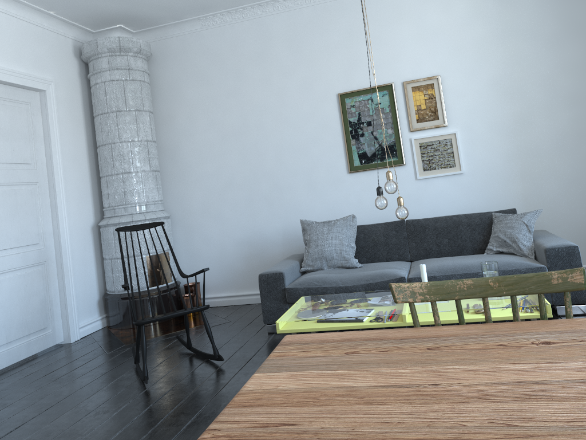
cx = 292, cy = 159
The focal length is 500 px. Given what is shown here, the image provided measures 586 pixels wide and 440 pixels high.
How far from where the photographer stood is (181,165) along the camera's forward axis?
5546 mm

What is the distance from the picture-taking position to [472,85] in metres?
4.78

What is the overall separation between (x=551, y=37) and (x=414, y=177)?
1783 millimetres

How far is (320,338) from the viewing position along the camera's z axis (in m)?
1.28

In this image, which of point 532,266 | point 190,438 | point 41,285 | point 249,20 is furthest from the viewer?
point 249,20

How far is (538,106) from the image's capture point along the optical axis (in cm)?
463

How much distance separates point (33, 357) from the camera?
428 cm

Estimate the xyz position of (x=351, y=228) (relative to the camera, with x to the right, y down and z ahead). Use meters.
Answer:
(0.52, 0.61, 4.53)

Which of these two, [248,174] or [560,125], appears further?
[248,174]

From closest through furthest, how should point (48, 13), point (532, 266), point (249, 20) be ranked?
point (532, 266) < point (48, 13) < point (249, 20)

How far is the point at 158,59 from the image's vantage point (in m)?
5.66

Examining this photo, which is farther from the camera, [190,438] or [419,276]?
[419,276]

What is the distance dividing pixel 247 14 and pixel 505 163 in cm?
301

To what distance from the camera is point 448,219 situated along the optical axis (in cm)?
446

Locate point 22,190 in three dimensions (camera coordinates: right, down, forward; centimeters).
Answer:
(-237, 27, 440)

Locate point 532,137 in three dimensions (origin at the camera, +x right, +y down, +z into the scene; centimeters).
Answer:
(220, -21, 464)

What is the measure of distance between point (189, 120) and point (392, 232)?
8.26 feet

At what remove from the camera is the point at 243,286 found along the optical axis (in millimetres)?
5321

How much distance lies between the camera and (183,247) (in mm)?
5513

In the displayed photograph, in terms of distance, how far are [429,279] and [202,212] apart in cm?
267

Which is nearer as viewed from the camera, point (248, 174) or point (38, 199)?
point (38, 199)

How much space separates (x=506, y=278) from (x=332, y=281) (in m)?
2.78

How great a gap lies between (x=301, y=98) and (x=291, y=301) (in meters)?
2.16
